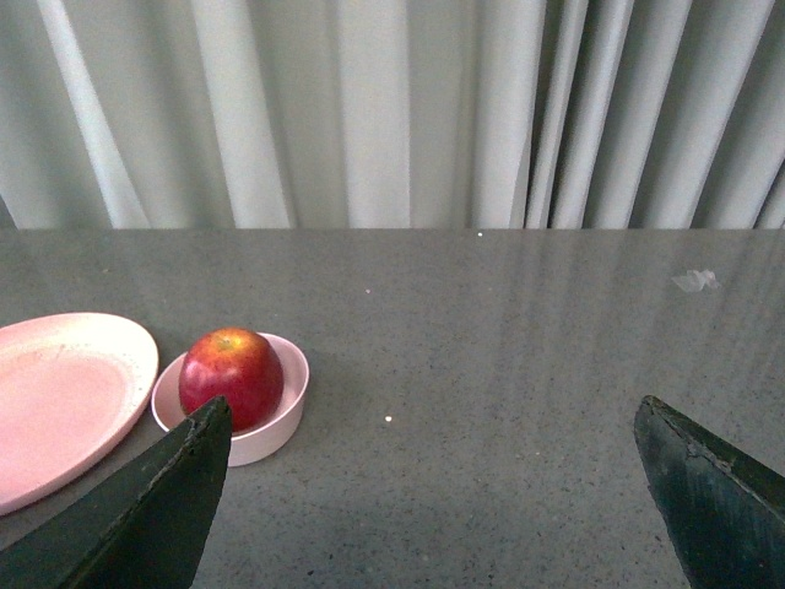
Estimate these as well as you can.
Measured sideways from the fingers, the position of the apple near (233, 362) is 12cm to the left.
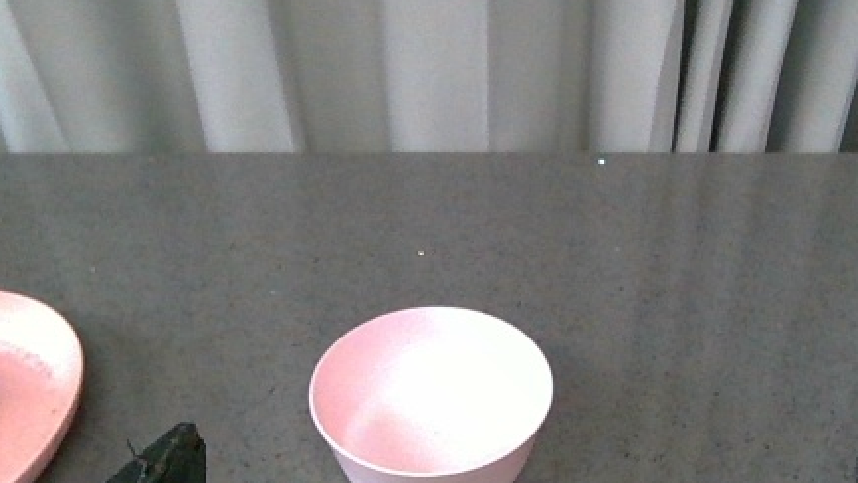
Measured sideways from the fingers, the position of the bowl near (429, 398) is 3cm to the left.
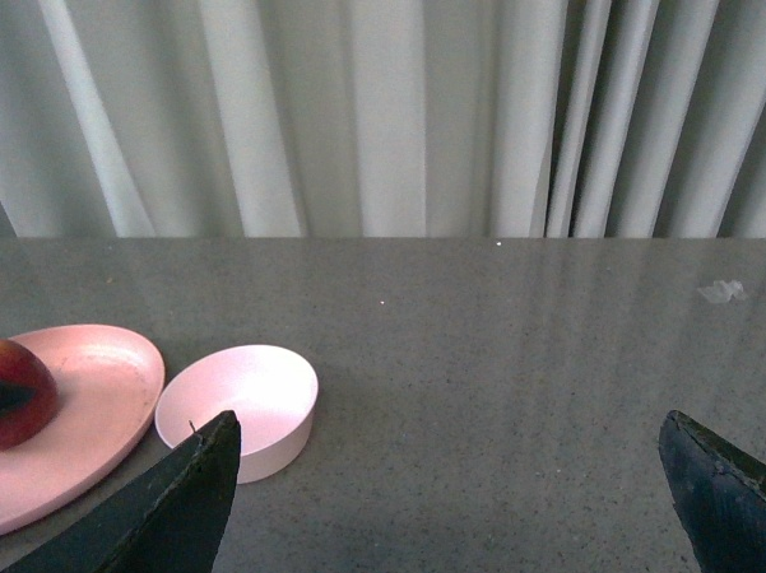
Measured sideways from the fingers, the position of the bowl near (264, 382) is 13cm to the left.
